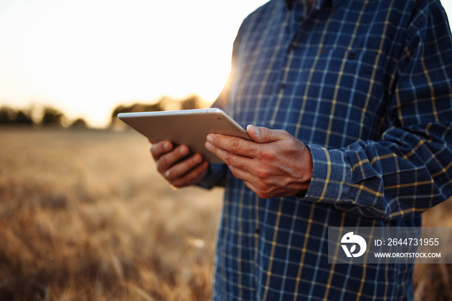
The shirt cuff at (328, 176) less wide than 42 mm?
No

